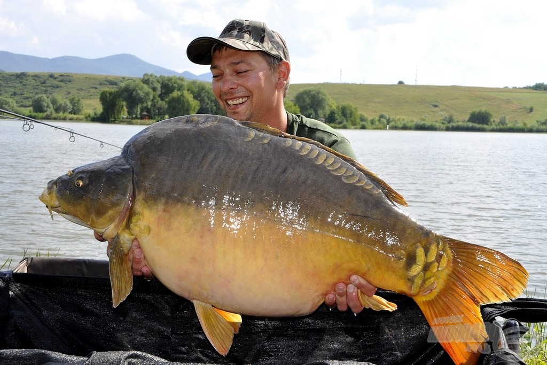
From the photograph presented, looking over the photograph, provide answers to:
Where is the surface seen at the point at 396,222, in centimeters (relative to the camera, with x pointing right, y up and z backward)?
(36, -12, -152)

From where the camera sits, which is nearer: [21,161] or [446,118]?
[21,161]

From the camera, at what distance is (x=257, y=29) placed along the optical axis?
2561mm

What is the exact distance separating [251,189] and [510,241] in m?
5.90

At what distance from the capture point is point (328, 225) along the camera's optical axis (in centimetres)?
152

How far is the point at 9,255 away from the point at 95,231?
3.75 m

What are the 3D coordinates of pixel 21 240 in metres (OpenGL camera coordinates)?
(-2.68, -0.62, -5.54)

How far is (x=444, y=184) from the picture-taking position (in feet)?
37.7

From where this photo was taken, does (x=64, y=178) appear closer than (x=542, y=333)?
Yes

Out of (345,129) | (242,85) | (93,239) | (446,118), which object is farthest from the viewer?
(446,118)

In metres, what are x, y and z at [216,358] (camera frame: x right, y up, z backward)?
(-0.20, -0.61, -1.81)

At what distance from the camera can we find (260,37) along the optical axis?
257cm

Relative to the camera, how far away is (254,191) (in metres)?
1.55

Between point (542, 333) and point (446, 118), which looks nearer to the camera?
point (542, 333)

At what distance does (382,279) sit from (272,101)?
1407mm

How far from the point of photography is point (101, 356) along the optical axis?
1298 millimetres

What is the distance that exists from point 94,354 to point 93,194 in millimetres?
514

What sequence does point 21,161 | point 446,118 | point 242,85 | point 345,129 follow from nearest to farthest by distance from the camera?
point 242,85
point 21,161
point 345,129
point 446,118

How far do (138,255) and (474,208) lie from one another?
8030 mm

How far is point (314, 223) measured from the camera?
153 cm

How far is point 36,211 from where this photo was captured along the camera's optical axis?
6969 millimetres

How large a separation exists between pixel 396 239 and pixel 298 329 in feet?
1.70

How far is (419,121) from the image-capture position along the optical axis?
174ft
